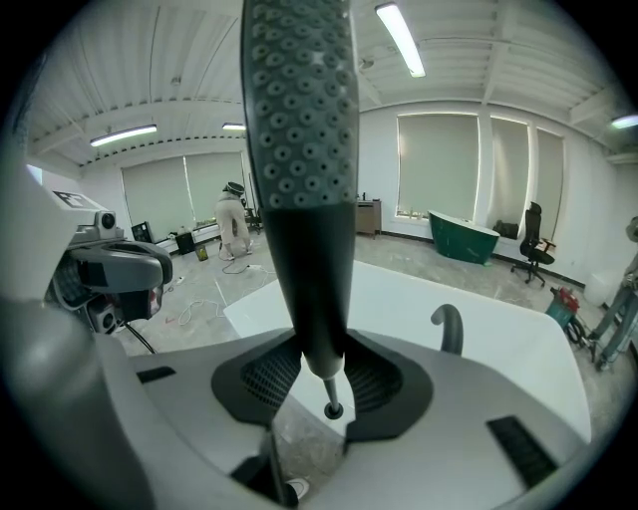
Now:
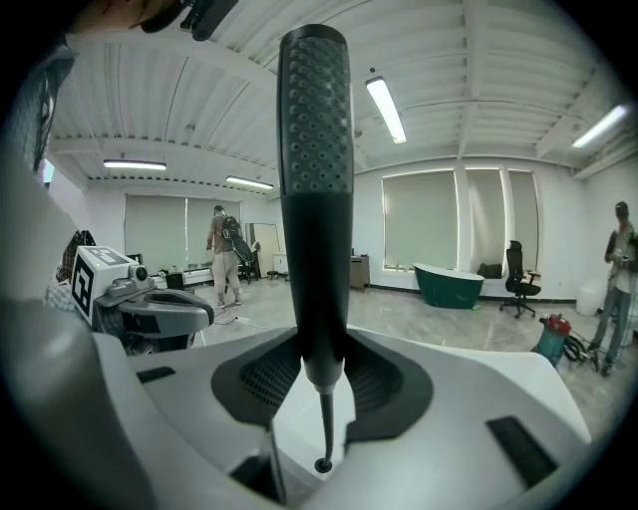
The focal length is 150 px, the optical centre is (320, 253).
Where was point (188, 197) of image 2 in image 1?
[186, 155]
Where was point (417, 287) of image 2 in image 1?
[430, 236]
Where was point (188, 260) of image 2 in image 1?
[196, 219]
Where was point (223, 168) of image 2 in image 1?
[218, 117]
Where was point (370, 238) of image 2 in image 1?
[382, 182]
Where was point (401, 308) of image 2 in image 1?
[412, 255]
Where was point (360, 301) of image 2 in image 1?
[370, 247]
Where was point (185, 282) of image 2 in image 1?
[196, 240]
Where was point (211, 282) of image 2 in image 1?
[220, 236]
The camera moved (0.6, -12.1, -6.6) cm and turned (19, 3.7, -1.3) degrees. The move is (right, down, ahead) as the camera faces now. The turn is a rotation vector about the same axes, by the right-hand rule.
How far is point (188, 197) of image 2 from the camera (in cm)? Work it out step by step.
Same point in image 1: (186, 155)
Lens distortion: too large to triangulate
Estimated depth ≈ 376.9 cm
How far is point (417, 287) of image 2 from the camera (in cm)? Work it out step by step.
Same point in image 1: (430, 236)
Lens distortion: too large to triangulate
Estimated depth ≈ 315.6 cm
